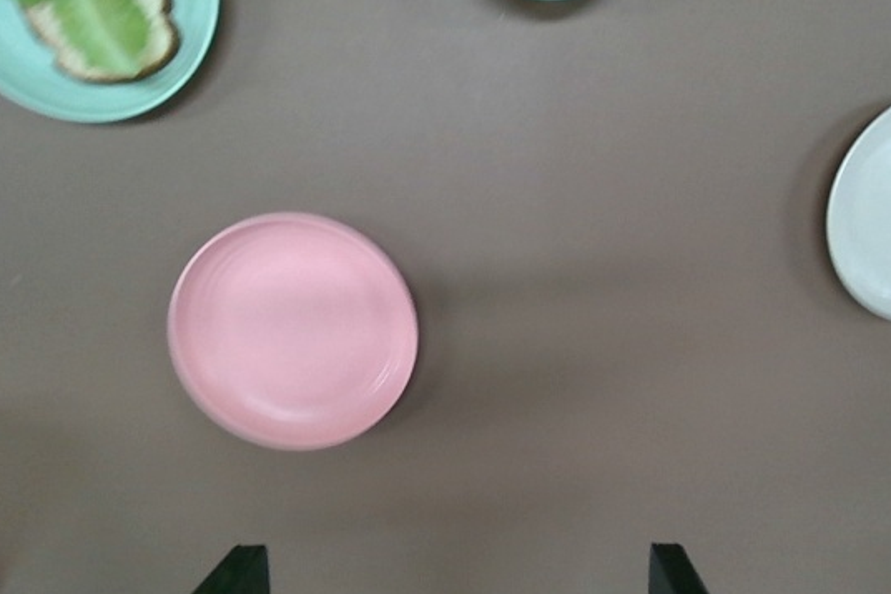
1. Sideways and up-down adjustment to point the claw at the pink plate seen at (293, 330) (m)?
Left 0.167 metres and up 0.014 metres.
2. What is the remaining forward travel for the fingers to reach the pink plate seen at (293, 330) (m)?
0.384 metres.
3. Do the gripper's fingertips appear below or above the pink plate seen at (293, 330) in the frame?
Below.
